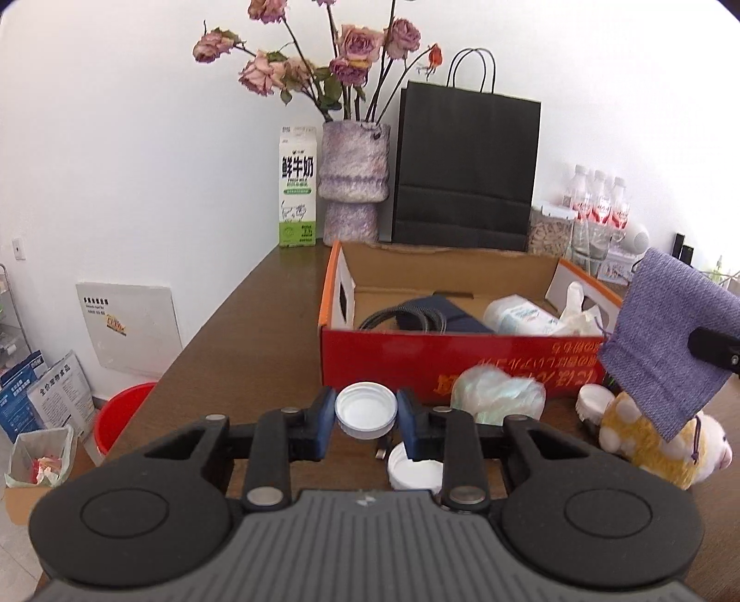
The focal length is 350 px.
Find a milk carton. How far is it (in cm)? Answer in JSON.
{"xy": [299, 202], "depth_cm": 62.4}
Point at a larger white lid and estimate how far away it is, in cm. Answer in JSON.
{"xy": [415, 471], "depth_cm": 19.9}
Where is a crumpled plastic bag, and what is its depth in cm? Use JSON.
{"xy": [497, 394], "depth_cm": 20.8}
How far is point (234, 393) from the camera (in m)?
0.274
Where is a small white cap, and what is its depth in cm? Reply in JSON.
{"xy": [366, 411], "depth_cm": 13.2}
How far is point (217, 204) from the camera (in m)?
0.725
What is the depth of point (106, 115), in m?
0.610
